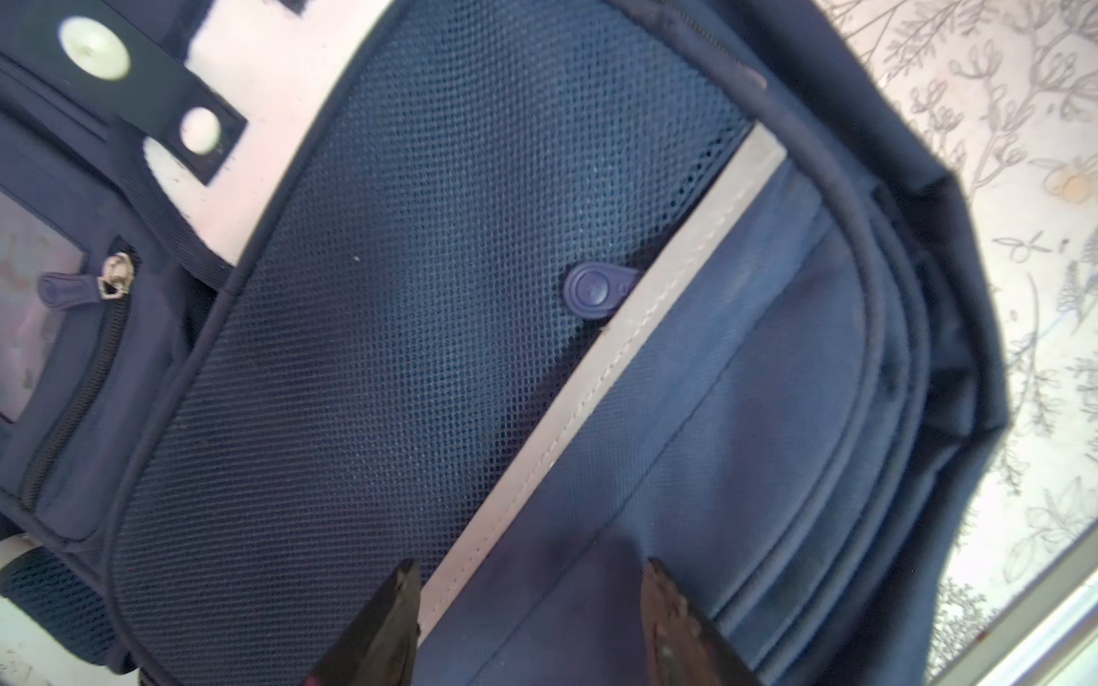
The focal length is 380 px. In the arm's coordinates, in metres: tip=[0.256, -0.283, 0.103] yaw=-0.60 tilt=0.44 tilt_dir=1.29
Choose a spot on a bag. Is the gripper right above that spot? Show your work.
Bag: at (596, 322)
Going straight down, the gripper lands at: (533, 567)
Gap right in the image ≈ 0.016 m
Gap up in the image ≈ 0.058 m
Image right, in the arm's axes = (cos(yaw), sin(yaw)) = (cos(-0.60), sin(-0.60)) = (0.825, -0.565)
Image up, in the arm's axes = (-sin(yaw), cos(yaw)) = (0.565, 0.825)
Move = gap right × image right + gap up × image up = 0.016 × (0.825, -0.565) + 0.058 × (0.565, 0.825) = (0.046, 0.039) m
Goal = tip + move = (0.256, -0.283) + (0.046, 0.039) = (0.302, -0.244) m
Length of the move = √(0.046² + 0.039²) = 0.060 m
Lined up (within 0.02 m)? 0.060 ≥ 0.02, so no
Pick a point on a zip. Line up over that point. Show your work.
Zip: at (112, 284)
Going straight down, the gripper lands at: (533, 567)
Gap right in the image ≈ -0.159 m
Gap up in the image ≈ 0.075 m
Image right, in the arm's axes = (cos(yaw), sin(yaw)) = (cos(-0.60), sin(-0.60)) = (0.825, -0.565)
Image up, in the arm's axes = (-sin(yaw), cos(yaw)) = (0.565, 0.825)
Move = gap right × image right + gap up × image up = -0.159 × (0.825, -0.565) + 0.075 × (0.565, 0.825) = (-0.089, 0.152) m
Goal = tip + move = (0.256, -0.283) + (-0.089, 0.152) = (0.167, -0.131) m
Length of the move = √((-0.089)² + 0.152²) = 0.176 m
Lined up to begin with (within 0.02 m)? 0.176 ≥ 0.02, so no
